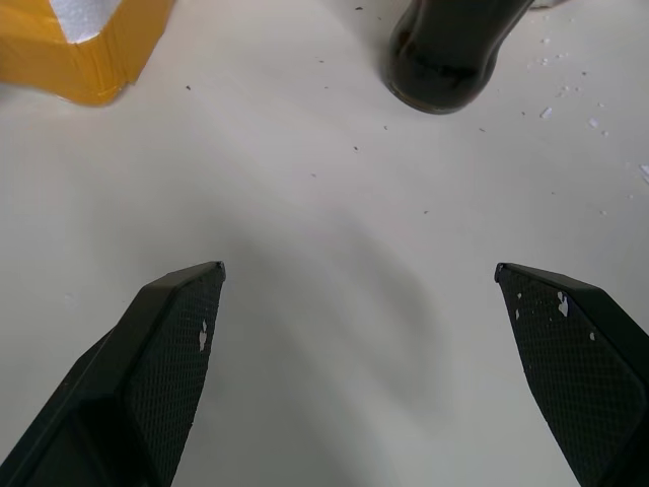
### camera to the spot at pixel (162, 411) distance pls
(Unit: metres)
I'd say 0.066 m.

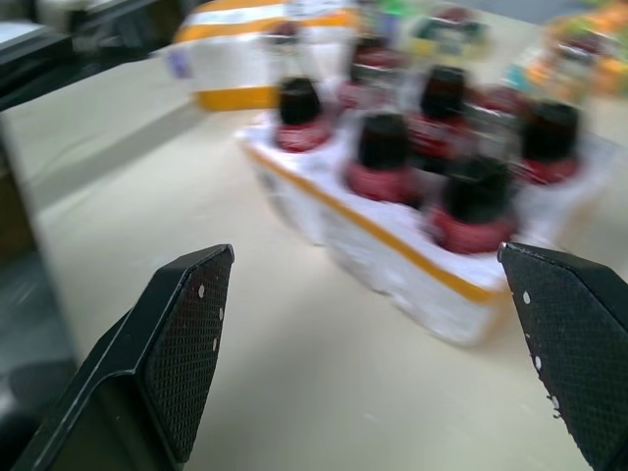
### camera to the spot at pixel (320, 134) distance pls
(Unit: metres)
I'd say 0.316 m.

